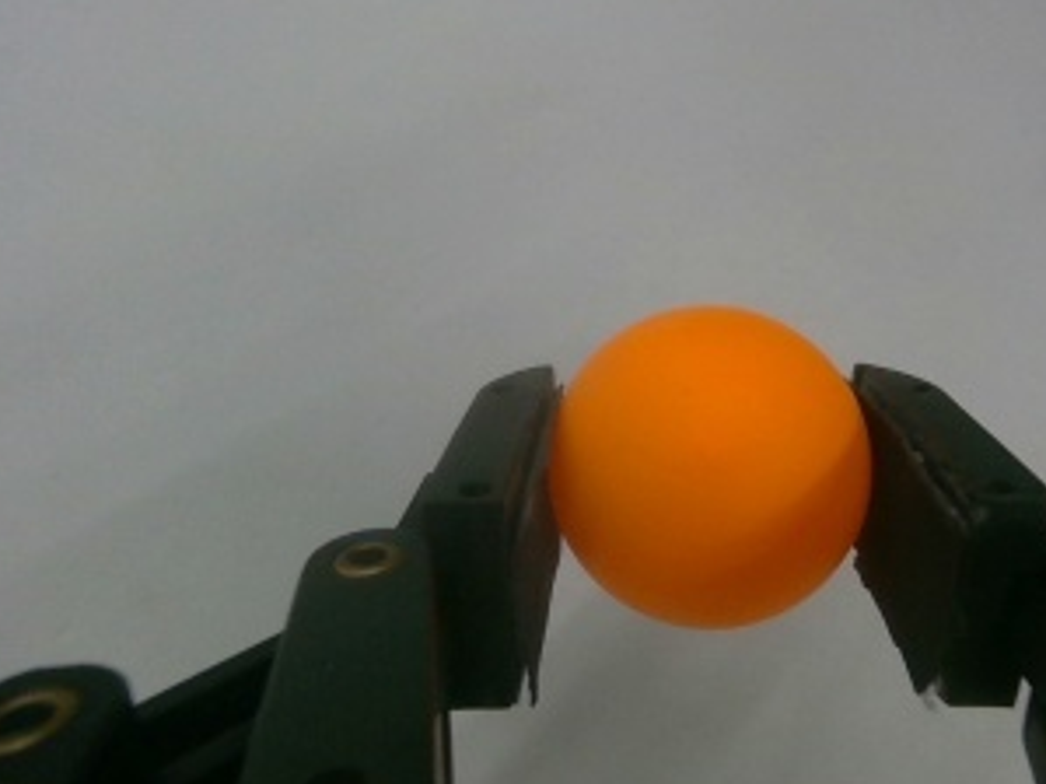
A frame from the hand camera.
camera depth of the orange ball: 70 millimeters.
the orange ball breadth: 35 millimeters.
